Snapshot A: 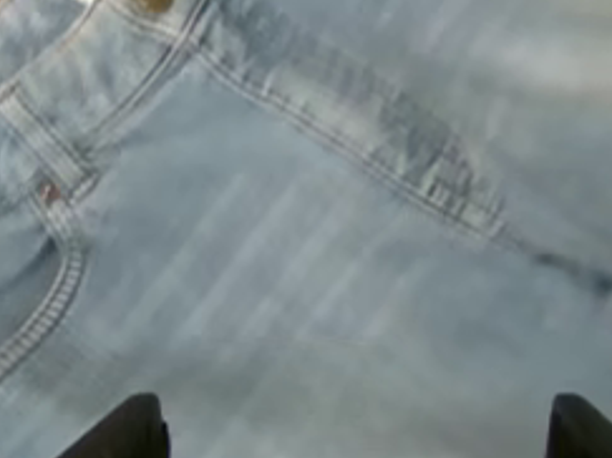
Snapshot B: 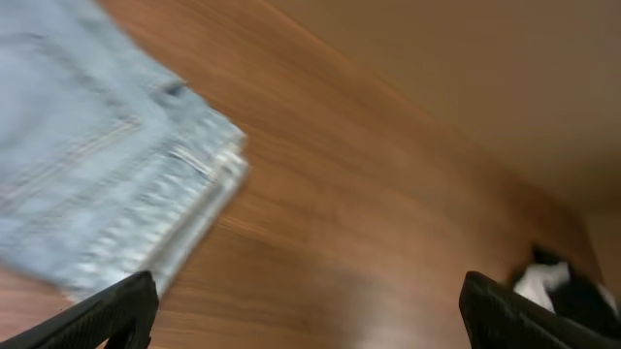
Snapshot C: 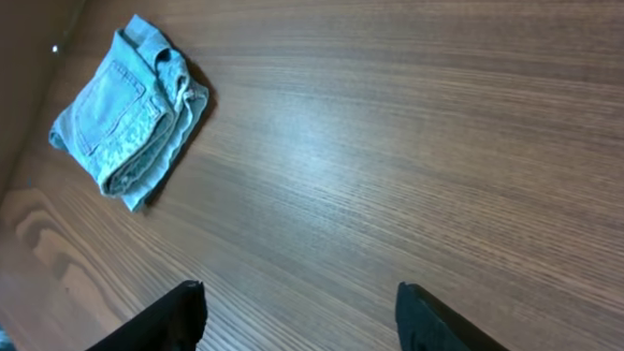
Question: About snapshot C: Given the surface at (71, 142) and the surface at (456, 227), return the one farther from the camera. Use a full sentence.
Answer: In terms of distance to the camera, between the surface at (71, 142) and the surface at (456, 227) the larger belongs to the surface at (71, 142).

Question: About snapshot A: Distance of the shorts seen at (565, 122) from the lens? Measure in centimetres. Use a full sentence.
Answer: The shorts seen at (565, 122) appears at a camera distance of 38.4 centimeters.

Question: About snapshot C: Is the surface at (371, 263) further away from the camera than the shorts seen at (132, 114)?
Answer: No

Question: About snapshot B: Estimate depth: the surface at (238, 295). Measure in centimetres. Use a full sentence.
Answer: The surface at (238, 295) sits 31.5 centimeters from the camera.

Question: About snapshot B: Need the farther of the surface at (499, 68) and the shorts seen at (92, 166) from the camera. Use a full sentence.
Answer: Of the two, the surface at (499, 68) and the shorts seen at (92, 166), the farther is the surface at (499, 68).

